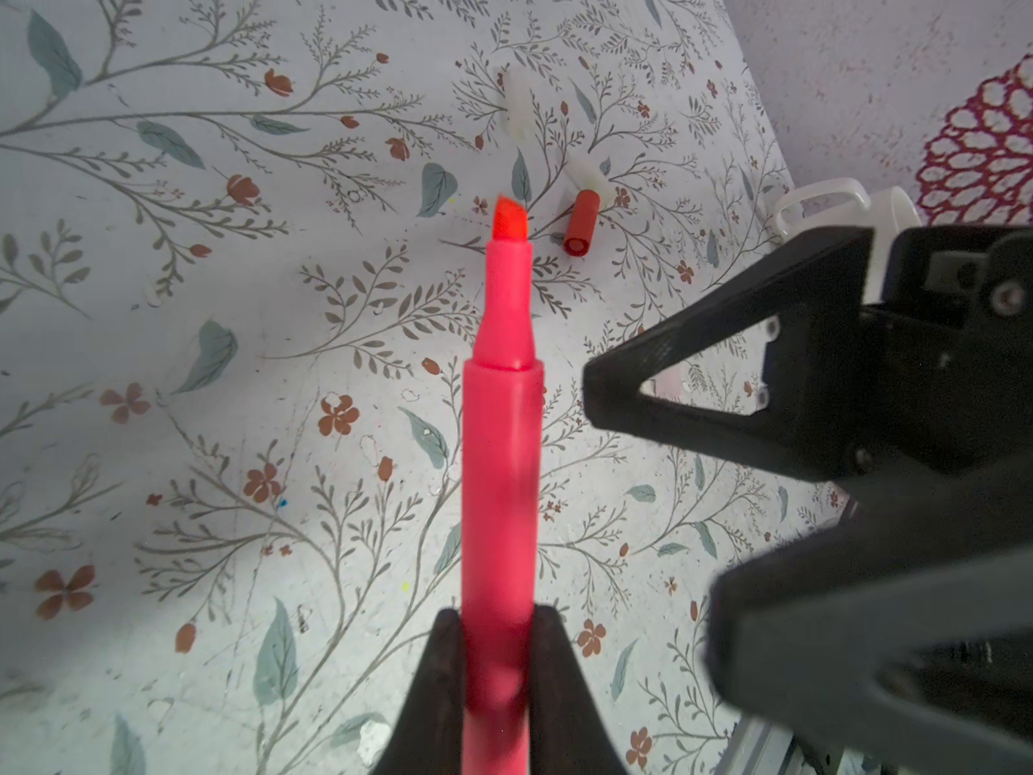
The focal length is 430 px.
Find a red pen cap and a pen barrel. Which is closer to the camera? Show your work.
Red pen cap: pixel (578, 237), depth ≈ 26.0 cm
Pen barrel: pixel (501, 421), depth ≈ 7.5 cm
Compare the depths: 7.5 < 26.0
Closer: pen barrel
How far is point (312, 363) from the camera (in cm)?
18.0
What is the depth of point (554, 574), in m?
0.22
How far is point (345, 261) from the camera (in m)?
0.20
